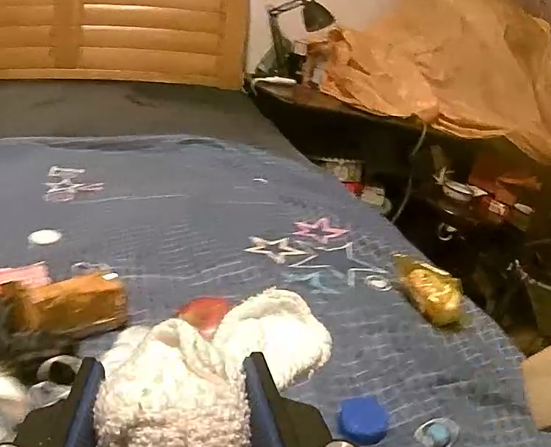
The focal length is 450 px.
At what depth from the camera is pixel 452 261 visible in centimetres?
152.7

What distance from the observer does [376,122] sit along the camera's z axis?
146.0cm

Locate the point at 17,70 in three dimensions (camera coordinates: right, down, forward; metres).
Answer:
(-1.041, -0.675, 1.590)

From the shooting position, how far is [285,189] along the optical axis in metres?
0.792

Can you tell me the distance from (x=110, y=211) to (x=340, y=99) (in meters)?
1.264

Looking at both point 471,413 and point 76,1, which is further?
point 76,1

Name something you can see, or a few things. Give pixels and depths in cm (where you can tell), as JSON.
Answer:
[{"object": "gold box", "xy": [76, 302], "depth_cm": 32.7}, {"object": "gold wrapper", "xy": [432, 289], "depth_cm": 47.6}, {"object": "clear lid", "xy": [436, 431]}, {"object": "white fluffy cloth wad", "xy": [171, 438], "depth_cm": 8.6}, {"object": "blue cap", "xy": [364, 418], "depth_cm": 30.5}, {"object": "red apple", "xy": [204, 311], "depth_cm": 32.1}]

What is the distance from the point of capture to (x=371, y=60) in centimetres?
168.9

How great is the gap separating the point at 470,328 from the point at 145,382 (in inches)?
17.97

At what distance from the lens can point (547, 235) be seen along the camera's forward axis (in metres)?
1.363

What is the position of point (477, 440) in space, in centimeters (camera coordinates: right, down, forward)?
(17.0, 16.3, 30.3)

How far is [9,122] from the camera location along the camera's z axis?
1.003 m

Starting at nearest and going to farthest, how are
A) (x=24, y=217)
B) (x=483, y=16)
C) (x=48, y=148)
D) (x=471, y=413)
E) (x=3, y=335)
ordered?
(x=3, y=335)
(x=471, y=413)
(x=24, y=217)
(x=48, y=148)
(x=483, y=16)

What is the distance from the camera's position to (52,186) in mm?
660

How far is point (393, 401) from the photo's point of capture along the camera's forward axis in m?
0.335

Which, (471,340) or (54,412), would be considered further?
(471,340)

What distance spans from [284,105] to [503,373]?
4.026ft

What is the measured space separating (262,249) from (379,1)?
1.929 m
